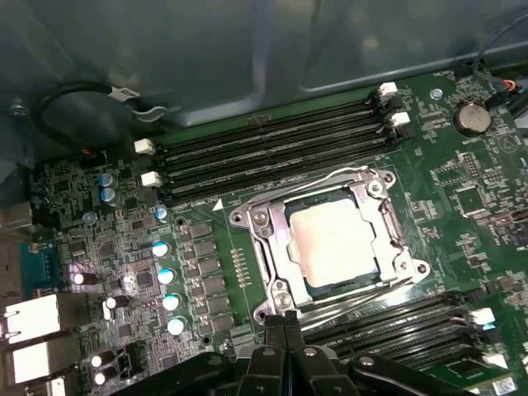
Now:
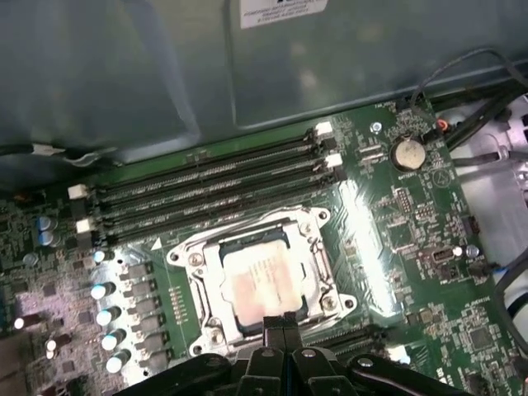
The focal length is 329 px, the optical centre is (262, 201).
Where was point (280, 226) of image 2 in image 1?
[347, 186]
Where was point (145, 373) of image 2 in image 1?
[206, 340]
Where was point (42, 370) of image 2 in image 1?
[97, 334]
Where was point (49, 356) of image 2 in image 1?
[106, 317]
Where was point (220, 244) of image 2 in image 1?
[285, 204]
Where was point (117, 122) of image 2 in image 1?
[194, 65]
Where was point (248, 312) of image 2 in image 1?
[318, 273]
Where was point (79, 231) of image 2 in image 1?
[145, 184]
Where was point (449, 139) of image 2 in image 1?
[510, 107]
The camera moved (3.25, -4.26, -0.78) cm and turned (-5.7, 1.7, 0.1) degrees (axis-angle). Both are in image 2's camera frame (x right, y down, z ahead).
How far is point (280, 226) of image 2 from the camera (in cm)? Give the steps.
Match in image 1: (347, 186)
Lens distortion: small
With the camera's turn undone = (347, 186) rotated by (5.7, -1.7, -0.1) degrees = (337, 153)
Shift in y = 153 - 226 = -73 px
Pixels from centre = 153 - 201 = -48 px
Depth = (focal length * move down - pixels from centre * move ahead) / shift = (329 * (-4.26) - (-48) * (-0.78)) / (-73) = (-1401.54 - 37.44) / (-73) = -1438.98 / (-73) = 19.7 cm
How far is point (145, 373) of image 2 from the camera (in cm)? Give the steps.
Match in image 1: (206, 340)
Lens distortion: small
With the camera's turn undone = (206, 340) rotated by (5.7, -1.7, -0.1) degrees = (198, 304)
Shift in y = 304 - 373 = -69 px
Pixels from centre = 304 - 201 = 103 px
Depth = (focal length * move down - pixels from centre * move ahead) / shift = (329 * (-4.26) - 103 * (-0.78)) / (-69) = (-1401.54 - (-80.34)) / (-69) = -1321.2 / (-69) = 19.1 cm
